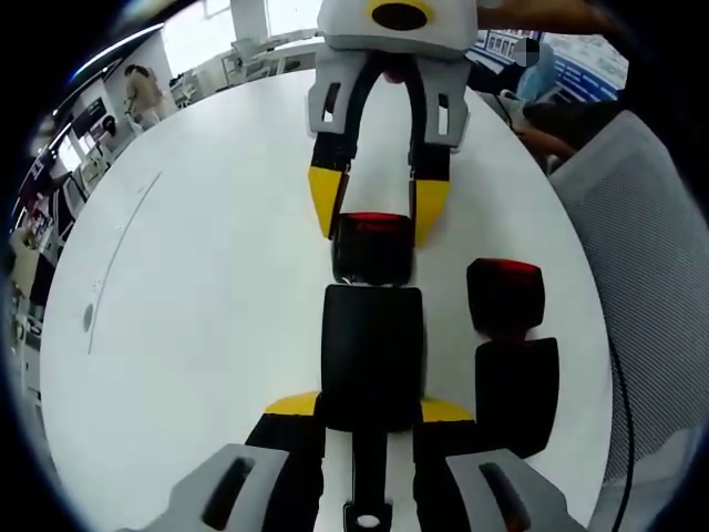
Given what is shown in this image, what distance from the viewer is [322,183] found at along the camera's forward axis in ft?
0.453

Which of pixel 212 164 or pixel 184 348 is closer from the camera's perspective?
pixel 184 348

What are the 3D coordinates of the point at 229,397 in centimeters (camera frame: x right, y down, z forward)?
(-9.1, 7.7, 12.5)

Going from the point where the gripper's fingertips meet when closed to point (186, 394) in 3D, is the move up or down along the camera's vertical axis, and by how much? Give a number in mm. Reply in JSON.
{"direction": "down", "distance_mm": 25}

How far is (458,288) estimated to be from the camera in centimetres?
15.6

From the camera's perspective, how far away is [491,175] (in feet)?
0.680

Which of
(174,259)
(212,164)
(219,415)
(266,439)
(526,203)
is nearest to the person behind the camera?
(266,439)

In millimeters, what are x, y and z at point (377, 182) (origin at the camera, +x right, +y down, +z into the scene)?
(11, -90, 197)

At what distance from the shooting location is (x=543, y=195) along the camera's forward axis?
201 mm

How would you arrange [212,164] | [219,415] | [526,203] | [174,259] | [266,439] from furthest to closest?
1. [212,164]
2. [526,203]
3. [174,259]
4. [219,415]
5. [266,439]

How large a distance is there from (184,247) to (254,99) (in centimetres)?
36.3

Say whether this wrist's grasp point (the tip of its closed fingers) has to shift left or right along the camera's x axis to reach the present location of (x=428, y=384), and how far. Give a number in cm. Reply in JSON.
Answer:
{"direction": "right", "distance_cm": 3.5}

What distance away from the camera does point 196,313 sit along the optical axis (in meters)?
0.148

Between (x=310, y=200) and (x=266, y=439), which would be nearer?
(x=266, y=439)

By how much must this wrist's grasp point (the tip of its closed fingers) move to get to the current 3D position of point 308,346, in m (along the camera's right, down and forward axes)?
(-0.039, -0.018, 0.025)

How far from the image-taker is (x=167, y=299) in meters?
0.152

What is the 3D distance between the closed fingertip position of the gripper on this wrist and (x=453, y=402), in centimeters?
5.5

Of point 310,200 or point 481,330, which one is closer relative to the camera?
point 481,330

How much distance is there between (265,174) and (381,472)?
26.3cm

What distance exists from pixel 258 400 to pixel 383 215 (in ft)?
0.478

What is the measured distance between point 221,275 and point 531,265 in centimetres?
23.1

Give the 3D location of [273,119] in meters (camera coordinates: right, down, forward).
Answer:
(-0.136, -0.241, 0.264)

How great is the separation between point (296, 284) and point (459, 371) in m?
0.123

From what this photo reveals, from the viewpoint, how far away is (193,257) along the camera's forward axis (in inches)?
6.64

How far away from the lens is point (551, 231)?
0.180 metres

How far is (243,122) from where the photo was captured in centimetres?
27.0
